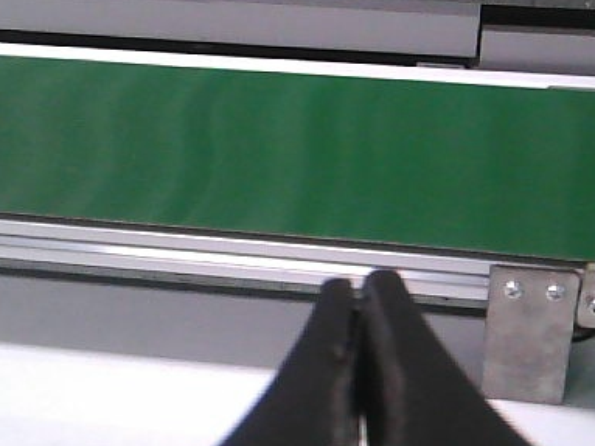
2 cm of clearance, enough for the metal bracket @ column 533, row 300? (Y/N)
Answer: N
